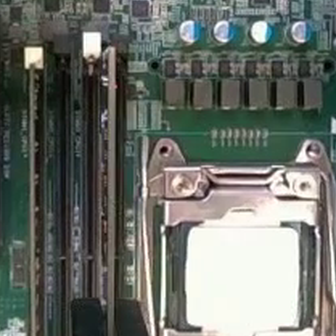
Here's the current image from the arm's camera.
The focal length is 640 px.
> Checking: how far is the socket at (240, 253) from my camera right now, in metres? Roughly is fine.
0.25 m
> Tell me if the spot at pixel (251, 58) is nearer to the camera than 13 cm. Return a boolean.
False
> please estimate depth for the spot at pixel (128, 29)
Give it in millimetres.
237 mm
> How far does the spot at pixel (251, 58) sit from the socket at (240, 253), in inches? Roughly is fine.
3 in
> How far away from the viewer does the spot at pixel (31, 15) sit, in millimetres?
231 mm
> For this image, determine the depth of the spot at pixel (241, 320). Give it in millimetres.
251 mm
